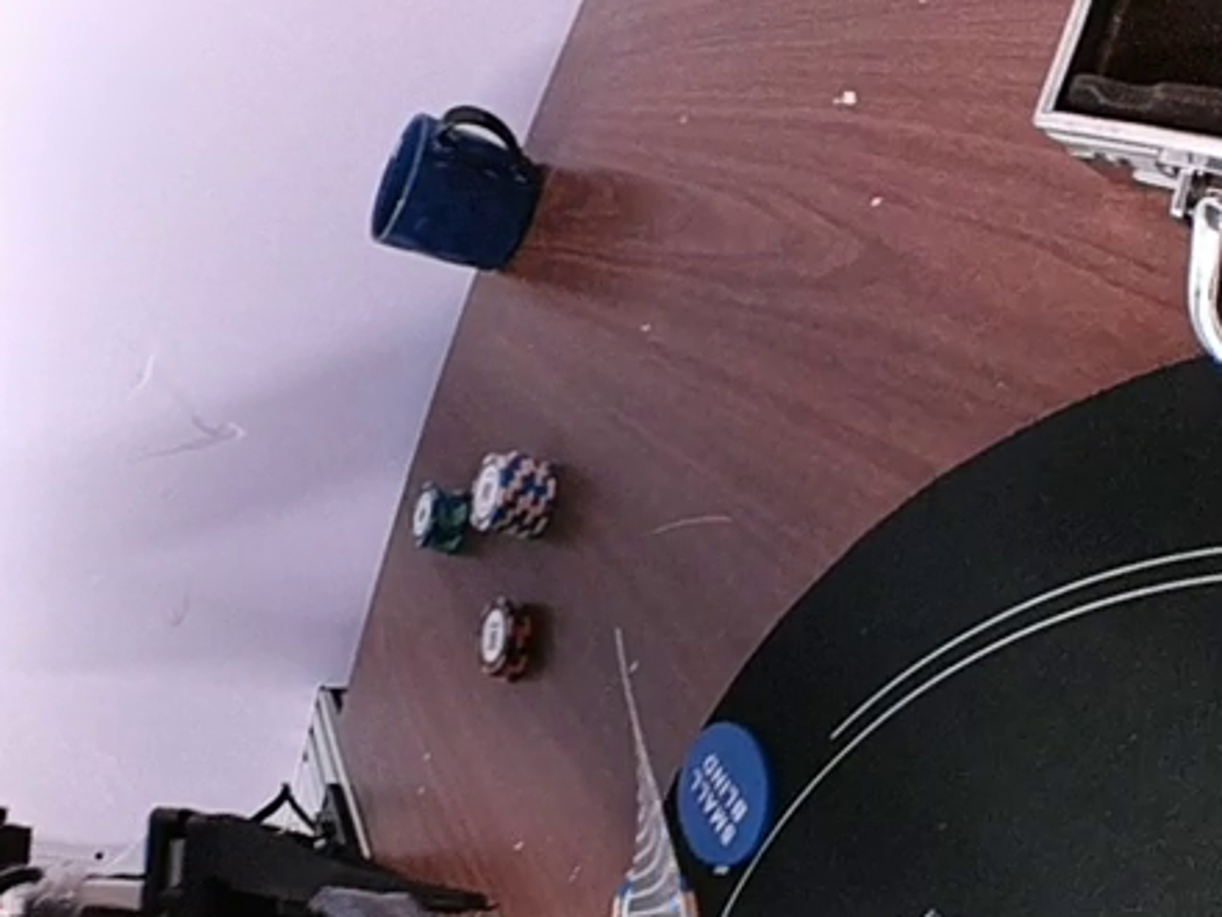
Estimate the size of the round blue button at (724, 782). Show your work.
True span ≈ 4.8 cm
Endpoints: (724, 723), (724, 865)
Span in pixels = 865 - 723 = 142 px
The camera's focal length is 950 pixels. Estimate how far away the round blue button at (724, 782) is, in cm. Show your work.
Distance from the camera = focal length * true span / span in pixels = 950 * 4.8 / 142 = 32.1 cm
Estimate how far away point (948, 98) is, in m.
0.286
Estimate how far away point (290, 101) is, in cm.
60.2
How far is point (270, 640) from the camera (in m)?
0.751
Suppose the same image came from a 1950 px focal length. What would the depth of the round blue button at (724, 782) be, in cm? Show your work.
Distance from the camera = focal length * true span / span in pixels = 1950 * 4.8 / 142 = 65.9 cm
